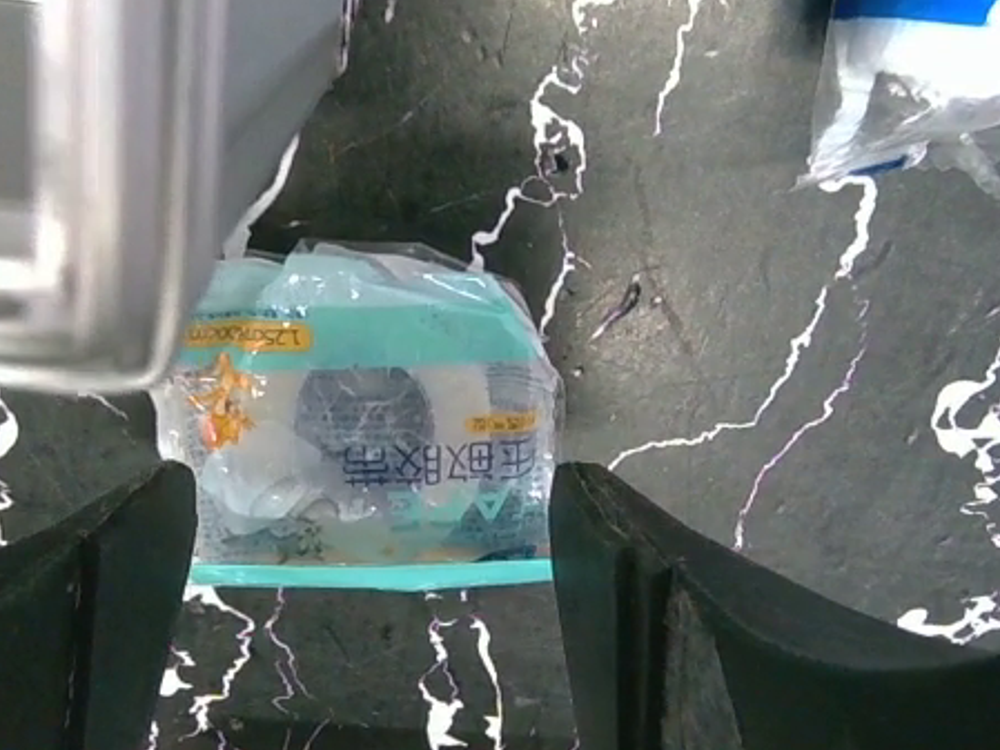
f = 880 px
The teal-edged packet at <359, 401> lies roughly 1.3 cm from the fingertips.
